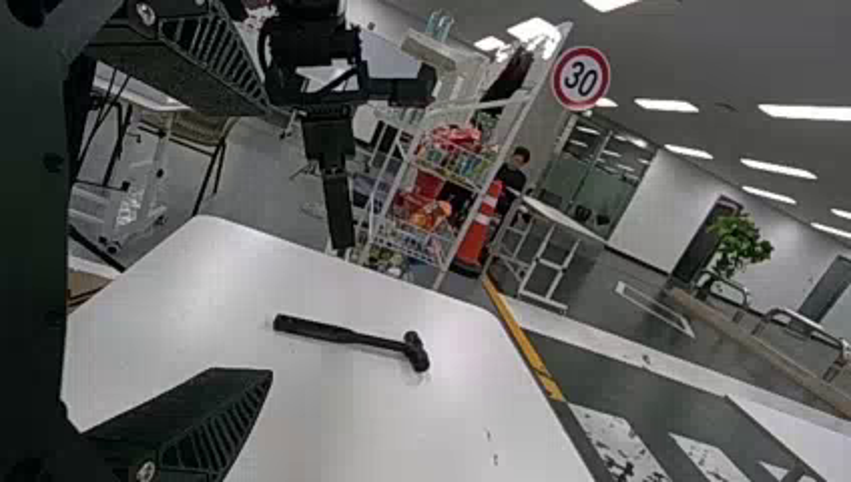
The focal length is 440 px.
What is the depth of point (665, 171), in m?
5.830
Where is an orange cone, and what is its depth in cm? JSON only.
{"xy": [468, 266], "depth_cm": 363.4}
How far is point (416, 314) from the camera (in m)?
0.747
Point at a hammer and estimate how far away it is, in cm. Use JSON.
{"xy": [292, 326], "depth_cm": 53.5}
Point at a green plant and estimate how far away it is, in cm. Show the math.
Location: (745, 250)
Opposite edges: (721, 216), (745, 265)
Apparent size = sqrt((745 - 721)^2 + (265 - 216)^2) = 55 px
True size: about 77.1 cm
Distance from the camera = focal length * true size / apparent size = 440 * 77.1 / 55 = 616.8 cm
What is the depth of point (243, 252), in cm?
68.9
